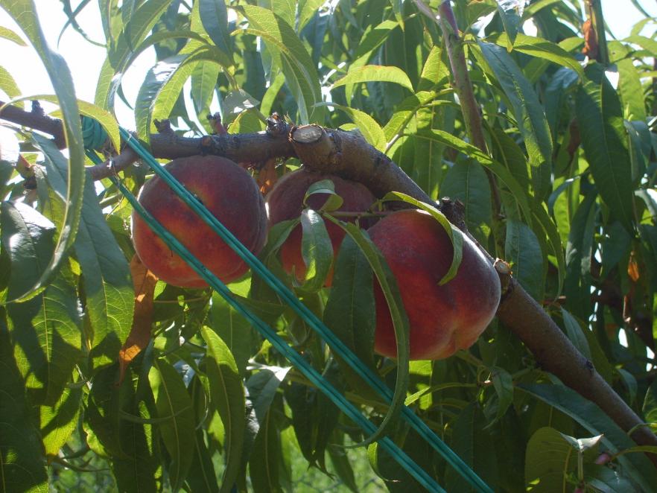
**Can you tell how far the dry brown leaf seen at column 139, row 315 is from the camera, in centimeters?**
60.6 cm

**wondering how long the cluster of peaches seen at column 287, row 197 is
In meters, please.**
0.193 m

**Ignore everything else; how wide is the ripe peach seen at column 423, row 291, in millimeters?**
76 mm

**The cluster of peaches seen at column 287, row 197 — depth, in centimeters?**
61.2 cm

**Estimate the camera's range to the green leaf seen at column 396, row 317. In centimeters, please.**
53.3 cm

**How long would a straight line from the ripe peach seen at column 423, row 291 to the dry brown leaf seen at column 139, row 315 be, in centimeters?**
15.4 cm

